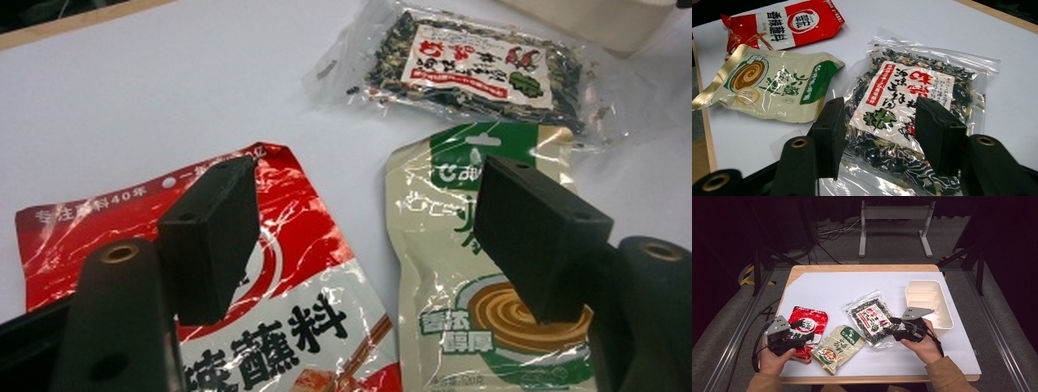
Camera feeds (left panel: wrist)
(1) Camera-to-green-and-cream pouch seen at x=480, y=269 range? [mm]
Solution: 189 millimeters
(2) Estimate the camera's range to the spot at pixel x=184, y=15. [mm]
Solution: 364 millimeters
(3) Along the viewing direction, how far away is the red sauce packet seen at x=245, y=325? [mm]
Solution: 172 millimeters
(4) How far does the camera sit from the spot at pixel x=385, y=147? [mm]
Solution: 260 millimeters
(5) How far back from the lens is the spot at pixel x=122, y=20? [mm]
Solution: 352 millimeters
(6) What's the depth to the spot at pixel x=46, y=162? [mm]
Solution: 237 millimeters
